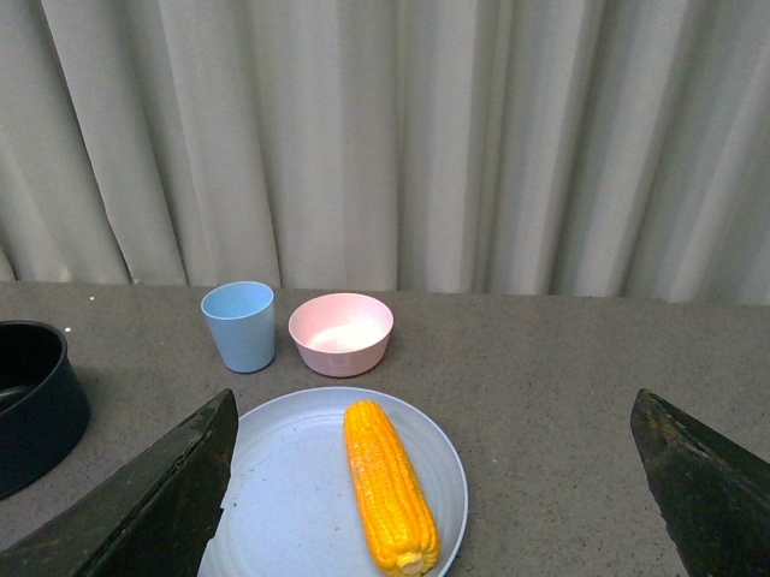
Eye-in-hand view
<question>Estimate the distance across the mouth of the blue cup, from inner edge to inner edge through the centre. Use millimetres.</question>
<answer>71</answer>
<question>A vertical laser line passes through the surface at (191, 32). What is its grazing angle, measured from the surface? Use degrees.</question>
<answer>3</answer>
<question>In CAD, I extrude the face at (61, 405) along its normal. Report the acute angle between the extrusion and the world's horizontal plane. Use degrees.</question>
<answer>5</answer>
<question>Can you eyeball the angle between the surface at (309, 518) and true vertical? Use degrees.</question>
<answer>89</answer>
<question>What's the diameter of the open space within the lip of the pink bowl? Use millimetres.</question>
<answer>113</answer>
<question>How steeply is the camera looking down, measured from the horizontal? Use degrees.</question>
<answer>30</answer>
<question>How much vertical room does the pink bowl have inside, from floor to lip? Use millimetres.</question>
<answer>43</answer>
